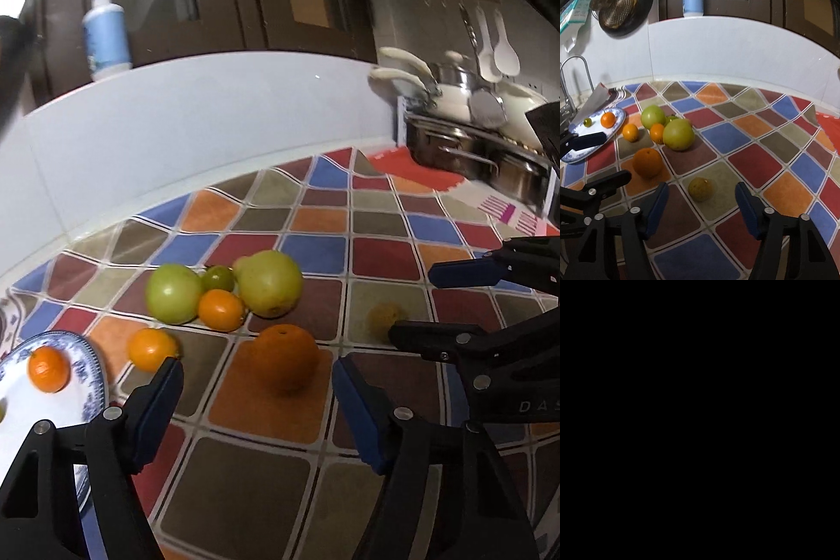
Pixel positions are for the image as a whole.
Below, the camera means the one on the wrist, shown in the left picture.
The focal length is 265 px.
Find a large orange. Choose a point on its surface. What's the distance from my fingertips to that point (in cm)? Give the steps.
Where the fingertips would meet: pixel (255, 362), depth ≈ 13.1 cm
Large orange: pixel (286, 357), depth ≈ 14.1 cm
Ahead = object depth − fingertip depth = 14.1 − 13.1 = 1.0 cm
Right of the fingertips ≈ 1.6 cm
Down from the fingertips ≈ 0.1 cm
Straight-line distance = √(ahead² + right² + down²) = √(1.0² + 1.6² + 0.1²) = 1.9 cm
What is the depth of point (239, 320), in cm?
19.5
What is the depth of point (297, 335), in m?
0.150
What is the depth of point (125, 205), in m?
0.325
